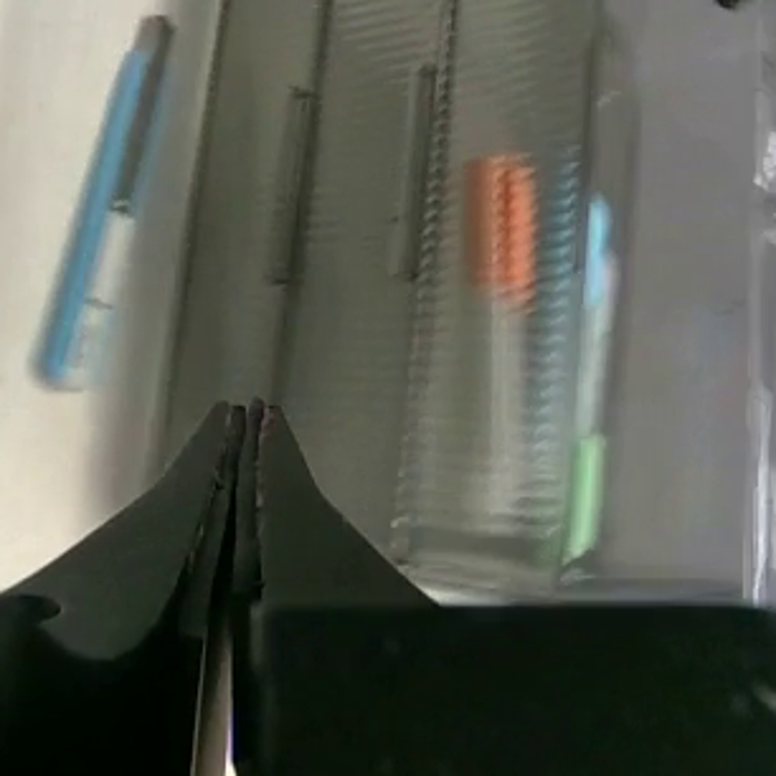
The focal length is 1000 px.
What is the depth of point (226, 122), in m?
0.360
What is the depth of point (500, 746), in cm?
3.1
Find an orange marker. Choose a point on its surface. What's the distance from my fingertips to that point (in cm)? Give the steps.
Where the fingertips would meet: pixel (245, 430), depth: about 14.9 cm
Orange marker: pixel (498, 229), depth: about 28.9 cm
Forward = object depth - fingertip depth = 28.9 - 14.9 = 14.0 cm
Right of the fingertips: about 6.8 cm
Down from the fingertips: about -4.3 cm
Distance = sqrt(forward^2 + right^2 + down^2) = sqrt(14.0^2 + 6.8^2 + (-4.3)^2) = 16.1 cm
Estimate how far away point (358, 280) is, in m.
0.312
